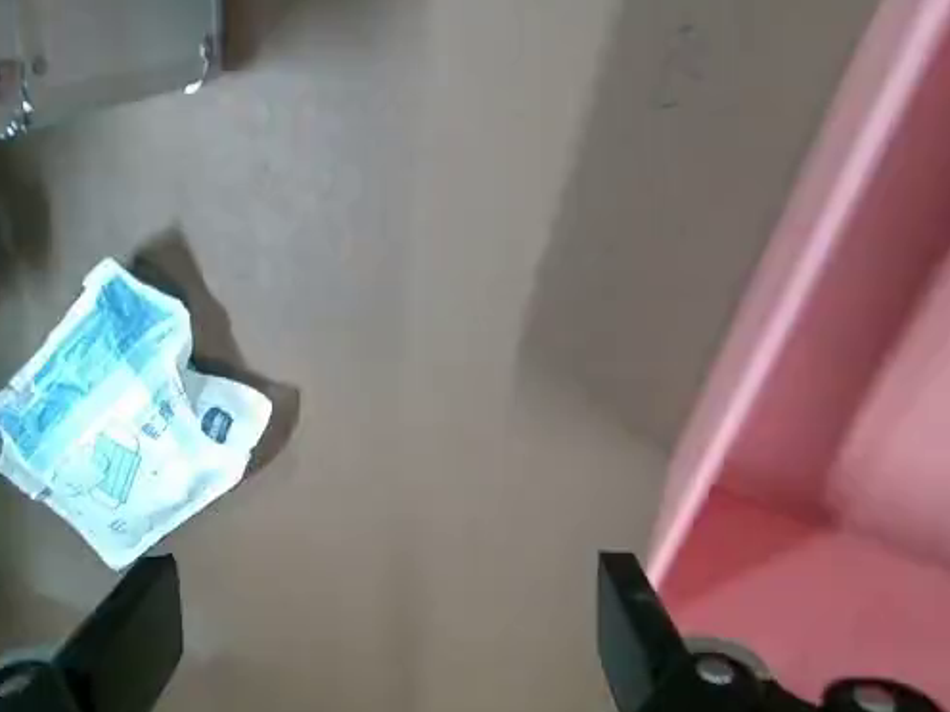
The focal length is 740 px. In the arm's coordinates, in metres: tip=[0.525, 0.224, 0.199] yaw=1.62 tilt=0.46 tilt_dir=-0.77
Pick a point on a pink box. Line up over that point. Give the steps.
Pink box: pixel (851, 529)
Spot straight below the gripper: (568, 254)
Error right in the picture ≈ 0.133 m
Error up in the picture ≈ -0.115 m
Picture right, in the arm's axes = (cos(yaw), sin(yaw)) = (cos(1.62), sin(1.62)) = (-0.049, 0.999)
Picture up, in the arm's axes = (-sin(yaw), cos(yaw)) = (-0.999, -0.049)
Move = error right × picture right + error up × picture up = 0.133 × (-0.049, 0.999) + (-0.115) × (-0.999, -0.049) = (0.108, 0.139) m
New position = tip + move = (0.525, 0.224) + (0.108, 0.139) = (0.633, 0.363) m
Length of the move = √(0.108² + 0.139²) = 0.176 m
Lined up to begin with (within 0.02 m)? 0.176 ≥ 0.02, so no
